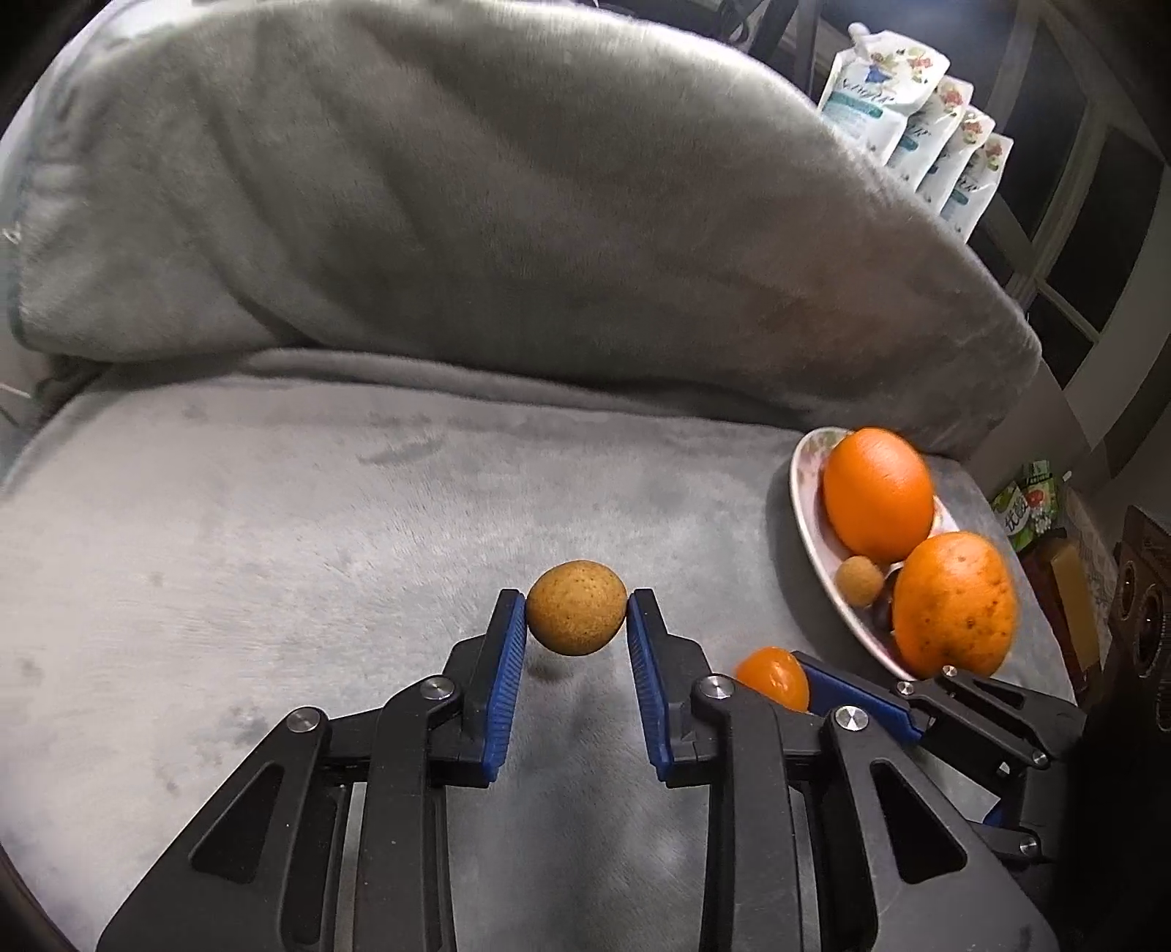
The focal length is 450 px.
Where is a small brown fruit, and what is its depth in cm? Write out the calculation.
Position in the image: (575, 609)
Edge pixels: (526, 608), (625, 608)
Apparent size = 625 - 526 = 99 px
Physical size ~ 2.6 cm
Distance from the camera = focal length * physical size / apparent size = 450 * 2.6 / 99 = 11.8 cm
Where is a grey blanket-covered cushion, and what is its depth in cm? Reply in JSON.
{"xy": [225, 547], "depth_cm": 12.8}
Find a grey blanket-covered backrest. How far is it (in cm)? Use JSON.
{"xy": [534, 190], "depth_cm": 14.8}
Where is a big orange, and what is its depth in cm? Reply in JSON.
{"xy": [876, 484], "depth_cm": 19.1}
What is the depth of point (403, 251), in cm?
16.1
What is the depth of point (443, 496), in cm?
17.5
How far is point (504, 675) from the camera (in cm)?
8.9
